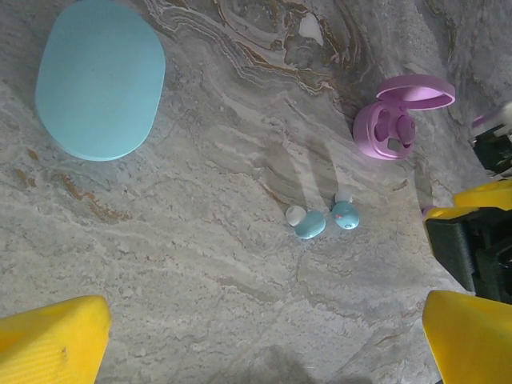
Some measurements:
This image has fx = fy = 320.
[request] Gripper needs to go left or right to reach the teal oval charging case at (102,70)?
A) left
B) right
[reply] A)
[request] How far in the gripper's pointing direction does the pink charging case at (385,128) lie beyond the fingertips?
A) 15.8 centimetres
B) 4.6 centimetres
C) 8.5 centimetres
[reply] A)
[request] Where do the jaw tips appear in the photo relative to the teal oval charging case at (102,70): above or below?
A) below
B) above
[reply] A)
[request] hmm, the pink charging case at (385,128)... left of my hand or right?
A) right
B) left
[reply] A)
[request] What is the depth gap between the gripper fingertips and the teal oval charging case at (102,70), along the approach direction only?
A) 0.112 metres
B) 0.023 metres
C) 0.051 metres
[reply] C)
